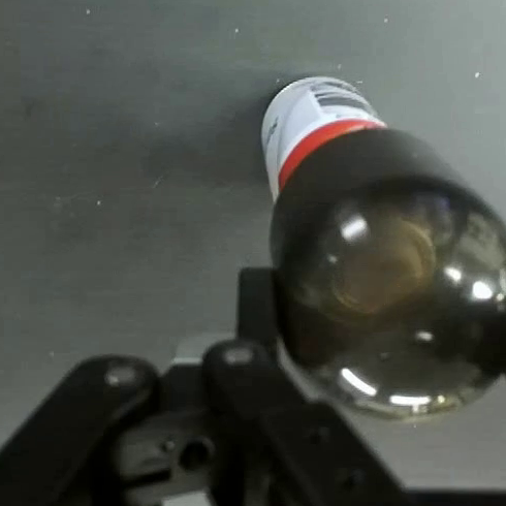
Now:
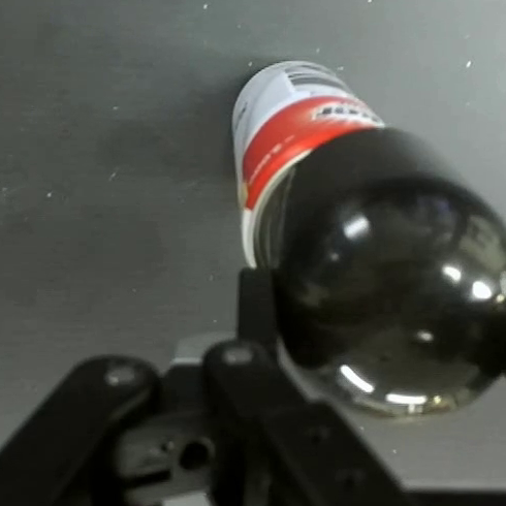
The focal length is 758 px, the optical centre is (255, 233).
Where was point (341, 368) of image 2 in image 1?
moved
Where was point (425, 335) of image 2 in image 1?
moved
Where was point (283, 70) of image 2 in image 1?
[307, 86]
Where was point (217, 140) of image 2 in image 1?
[249, 151]
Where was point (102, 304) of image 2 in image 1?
[147, 299]
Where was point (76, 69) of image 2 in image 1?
[121, 90]
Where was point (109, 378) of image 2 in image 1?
on the gripper
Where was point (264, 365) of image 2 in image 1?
on the gripper
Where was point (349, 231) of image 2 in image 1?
moved
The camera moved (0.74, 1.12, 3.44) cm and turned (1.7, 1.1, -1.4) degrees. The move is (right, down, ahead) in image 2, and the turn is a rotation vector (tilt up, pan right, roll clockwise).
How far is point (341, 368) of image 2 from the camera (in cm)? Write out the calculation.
In image 1: it moved, so can't triangulate
Estimated depth ≈ 14.9 cm
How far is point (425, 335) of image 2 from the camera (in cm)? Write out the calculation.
In image 1: it moved, so can't triangulate
Estimated depth ≈ 14.4 cm
